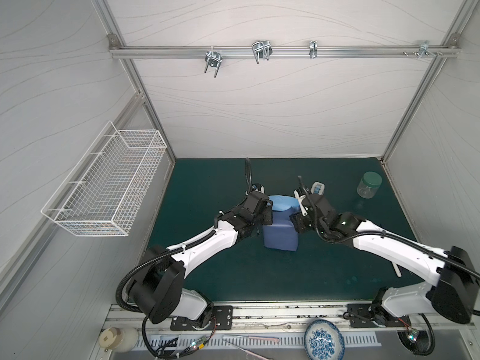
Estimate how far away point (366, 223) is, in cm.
55.9
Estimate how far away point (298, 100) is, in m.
1.002
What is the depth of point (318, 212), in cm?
59.8
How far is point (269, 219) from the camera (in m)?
0.781
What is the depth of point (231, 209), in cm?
68.0
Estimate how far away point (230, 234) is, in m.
0.580
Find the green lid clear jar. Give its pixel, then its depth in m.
(368, 187), 1.027 m
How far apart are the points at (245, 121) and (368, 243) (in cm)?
80.7
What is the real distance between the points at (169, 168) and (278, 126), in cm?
65.4
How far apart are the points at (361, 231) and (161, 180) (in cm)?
103.2
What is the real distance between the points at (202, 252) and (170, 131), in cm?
84.1
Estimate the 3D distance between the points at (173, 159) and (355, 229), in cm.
105.7
